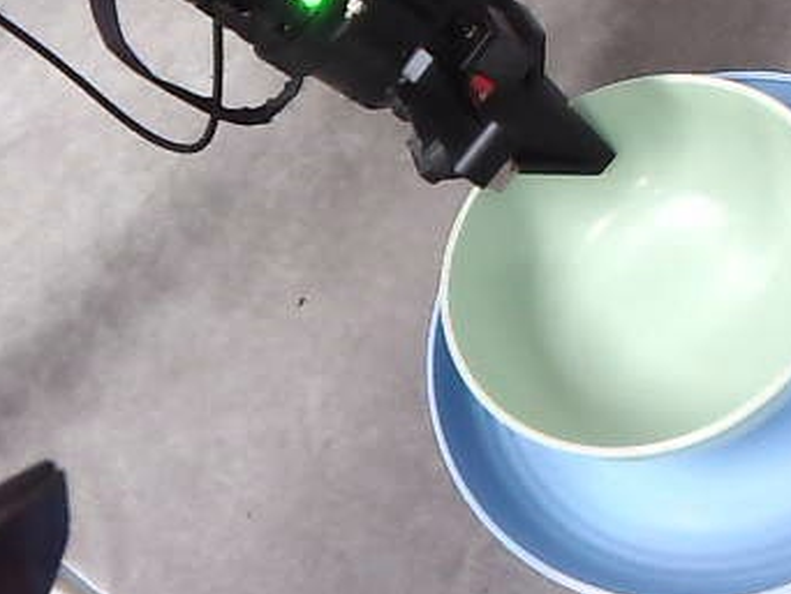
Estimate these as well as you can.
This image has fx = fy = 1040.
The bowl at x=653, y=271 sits 276 millimetres from the gripper's fingertips.
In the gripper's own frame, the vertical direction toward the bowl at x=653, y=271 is down.
